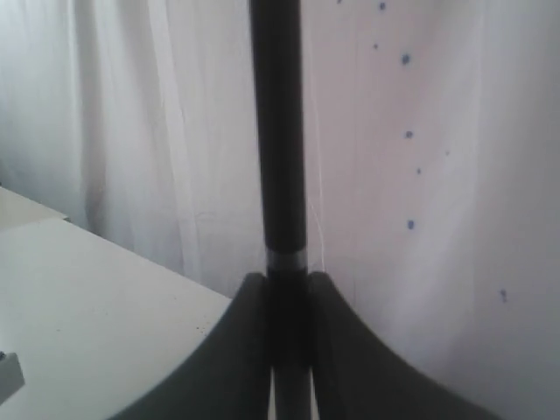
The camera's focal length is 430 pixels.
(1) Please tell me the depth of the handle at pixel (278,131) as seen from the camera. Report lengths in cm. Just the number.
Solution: 8.7
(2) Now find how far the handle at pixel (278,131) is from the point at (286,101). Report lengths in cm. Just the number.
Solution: 0.6
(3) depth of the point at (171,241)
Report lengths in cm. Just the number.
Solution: 90.5
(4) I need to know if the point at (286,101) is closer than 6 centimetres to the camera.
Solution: no
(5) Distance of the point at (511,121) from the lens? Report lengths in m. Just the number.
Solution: 0.403
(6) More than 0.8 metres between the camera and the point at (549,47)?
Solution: no
